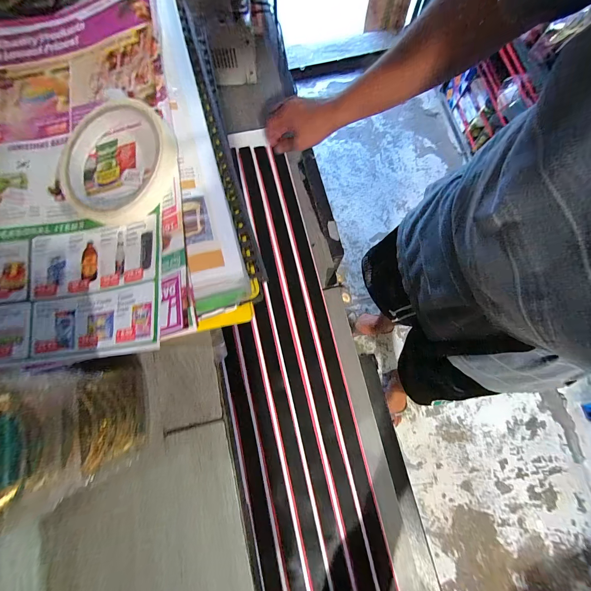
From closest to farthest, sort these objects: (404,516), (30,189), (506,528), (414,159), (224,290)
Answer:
(224,290)
(30,189)
(404,516)
(506,528)
(414,159)

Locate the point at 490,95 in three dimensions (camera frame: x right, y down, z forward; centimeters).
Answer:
(87.4, -89.6, 123.9)

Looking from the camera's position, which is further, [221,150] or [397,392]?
[397,392]

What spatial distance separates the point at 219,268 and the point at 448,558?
1.586 metres

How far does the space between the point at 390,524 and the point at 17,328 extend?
1.891 feet

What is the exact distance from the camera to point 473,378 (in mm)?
523

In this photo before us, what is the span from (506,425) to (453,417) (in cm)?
22.6

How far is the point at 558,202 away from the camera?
0.770ft

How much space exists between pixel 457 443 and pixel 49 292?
1.475 metres

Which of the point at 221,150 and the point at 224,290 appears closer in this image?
the point at 224,290

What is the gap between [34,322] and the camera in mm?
204

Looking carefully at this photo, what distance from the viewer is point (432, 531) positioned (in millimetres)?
1150

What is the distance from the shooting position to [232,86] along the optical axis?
24.42 inches

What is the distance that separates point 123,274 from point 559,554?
73.89 inches

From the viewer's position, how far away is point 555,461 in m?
1.186

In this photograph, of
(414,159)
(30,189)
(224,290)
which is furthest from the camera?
(414,159)

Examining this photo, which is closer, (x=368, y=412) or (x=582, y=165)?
(x=582, y=165)

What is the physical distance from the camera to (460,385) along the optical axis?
0.574m

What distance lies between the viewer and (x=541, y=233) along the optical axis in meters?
0.258

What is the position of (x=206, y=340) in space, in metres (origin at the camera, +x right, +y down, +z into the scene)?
(-0.073, 0.037, 0.228)

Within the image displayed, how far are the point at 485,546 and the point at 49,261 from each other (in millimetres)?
1708

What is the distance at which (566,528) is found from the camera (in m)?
1.151

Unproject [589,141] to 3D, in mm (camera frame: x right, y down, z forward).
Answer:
(212, -111, 199)
